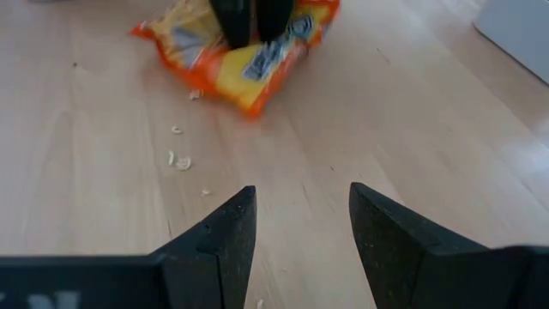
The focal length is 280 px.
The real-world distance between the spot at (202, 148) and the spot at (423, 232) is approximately 14.0 centimeters.
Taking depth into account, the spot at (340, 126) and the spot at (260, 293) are 12.2 centimeters apart.
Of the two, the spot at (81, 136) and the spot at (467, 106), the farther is the spot at (467, 106).
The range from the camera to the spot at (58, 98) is 19.1 centimeters.
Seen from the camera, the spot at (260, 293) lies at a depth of 13.2 centimeters.
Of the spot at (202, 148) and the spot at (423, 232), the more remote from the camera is the spot at (202, 148).
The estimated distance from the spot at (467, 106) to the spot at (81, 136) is 28.5 centimeters.
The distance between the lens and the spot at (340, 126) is 20.0 centimeters.
